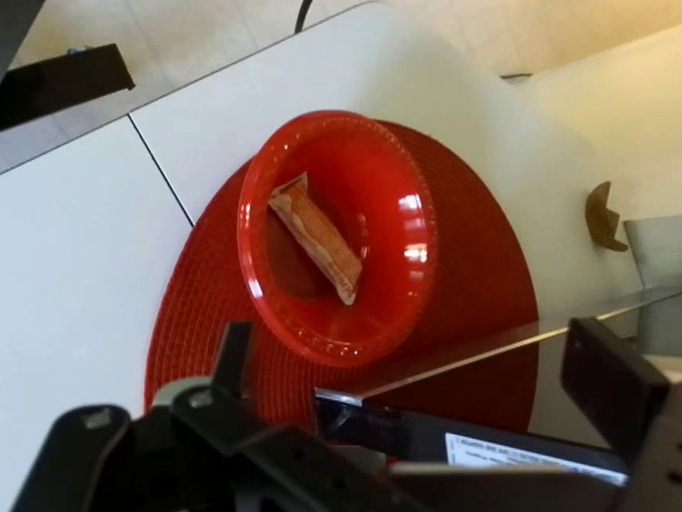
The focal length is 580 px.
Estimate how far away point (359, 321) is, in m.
0.36
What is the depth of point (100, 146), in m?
0.30
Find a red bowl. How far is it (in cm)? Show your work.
Pixel: (333, 145)
Edge pixels: (337, 111), (337, 366)
Span in the image = 366 − 111 = 255 px
True span ≈ 14.3 cm
Distance from the camera = focal length × true span / span in the image = 580 × 14.3 / 255 = 32.5 cm
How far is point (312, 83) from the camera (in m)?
0.38
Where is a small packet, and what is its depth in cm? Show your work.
Pixel: (309, 224)
Edge pixels: (284, 183), (354, 296)
Span in the image = √((354 − 284)² + (296 − 183)²) = 133 px
True span ≈ 8.5 cm
Distance from the camera = focal length × true span / span in the image = 580 × 8.5 / 133 = 37.1 cm
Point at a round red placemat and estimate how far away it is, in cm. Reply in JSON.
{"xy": [479, 302], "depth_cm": 47.2}
